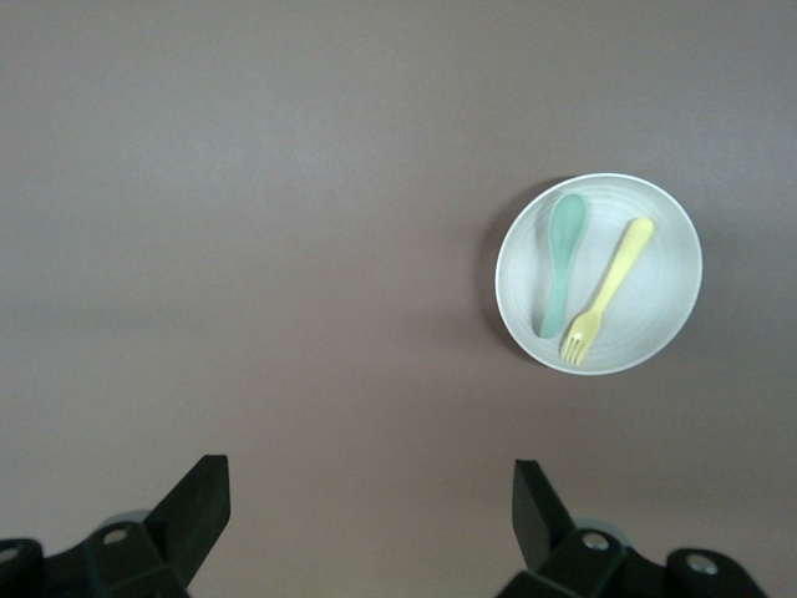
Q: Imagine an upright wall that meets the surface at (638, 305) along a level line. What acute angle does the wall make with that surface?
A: Approximately 88°
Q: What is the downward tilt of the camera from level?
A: Approximately 78°
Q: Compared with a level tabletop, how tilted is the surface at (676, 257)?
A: Approximately 33°
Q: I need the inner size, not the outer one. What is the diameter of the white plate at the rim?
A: Approximately 192 mm
